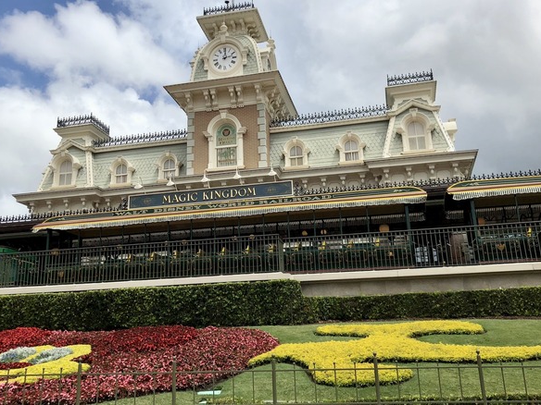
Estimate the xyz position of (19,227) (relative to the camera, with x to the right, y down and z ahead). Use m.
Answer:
(-11.13, 1.09, 23.70)

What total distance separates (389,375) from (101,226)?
1441cm

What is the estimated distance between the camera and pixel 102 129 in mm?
35956

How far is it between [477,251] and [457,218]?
4.77 meters

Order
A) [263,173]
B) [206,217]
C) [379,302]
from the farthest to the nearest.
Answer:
[263,173] → [206,217] → [379,302]

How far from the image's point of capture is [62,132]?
1375 inches

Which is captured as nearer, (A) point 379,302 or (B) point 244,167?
(A) point 379,302

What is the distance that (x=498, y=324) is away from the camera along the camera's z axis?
13684mm

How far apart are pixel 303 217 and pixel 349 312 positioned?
5.79 metres

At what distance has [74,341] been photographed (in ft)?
47.3

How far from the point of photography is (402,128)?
29944 mm

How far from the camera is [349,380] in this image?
926cm

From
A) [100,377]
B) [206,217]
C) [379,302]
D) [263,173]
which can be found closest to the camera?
[100,377]

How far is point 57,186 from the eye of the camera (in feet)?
108

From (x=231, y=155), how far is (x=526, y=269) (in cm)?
1843

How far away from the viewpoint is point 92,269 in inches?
752

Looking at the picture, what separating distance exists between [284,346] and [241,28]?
26689 mm

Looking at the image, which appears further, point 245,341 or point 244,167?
point 244,167

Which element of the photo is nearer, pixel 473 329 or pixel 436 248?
pixel 473 329

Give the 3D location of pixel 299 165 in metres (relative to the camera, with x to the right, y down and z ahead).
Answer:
(1.64, -2.08, 30.93)

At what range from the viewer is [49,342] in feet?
48.1

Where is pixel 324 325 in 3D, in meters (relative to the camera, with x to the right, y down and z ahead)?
(1.52, 3.45, 15.37)

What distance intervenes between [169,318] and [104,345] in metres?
2.82
